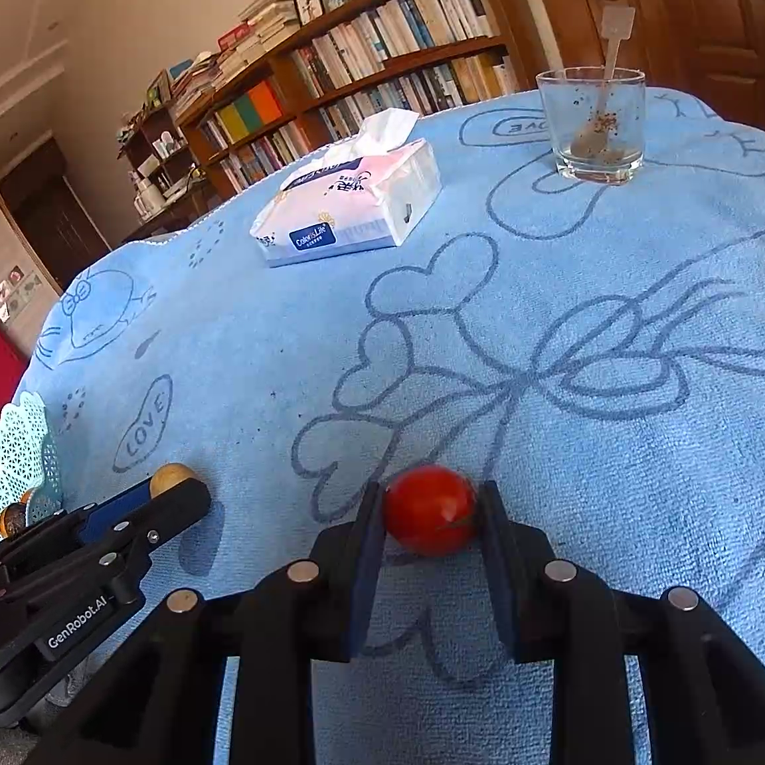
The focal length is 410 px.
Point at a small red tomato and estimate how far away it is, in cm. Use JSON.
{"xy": [429, 507], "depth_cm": 10.7}
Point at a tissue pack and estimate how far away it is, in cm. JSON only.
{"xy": [366, 201], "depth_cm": 22.6}
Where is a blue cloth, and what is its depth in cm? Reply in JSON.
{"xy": [706, 372], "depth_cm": 12.5}
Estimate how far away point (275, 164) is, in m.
1.493
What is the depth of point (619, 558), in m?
0.100
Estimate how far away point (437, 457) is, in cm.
14.4
